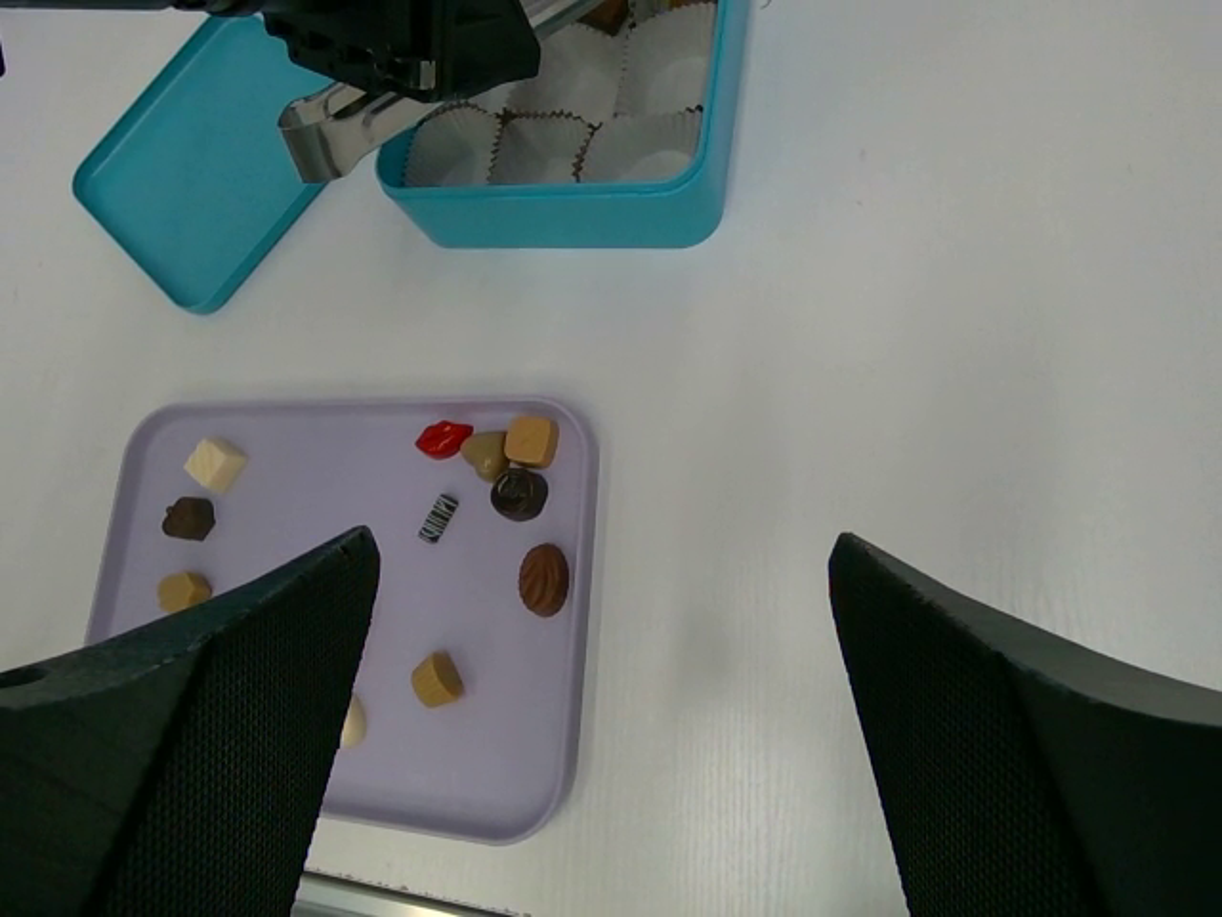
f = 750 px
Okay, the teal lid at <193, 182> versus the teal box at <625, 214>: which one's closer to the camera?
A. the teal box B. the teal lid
A.
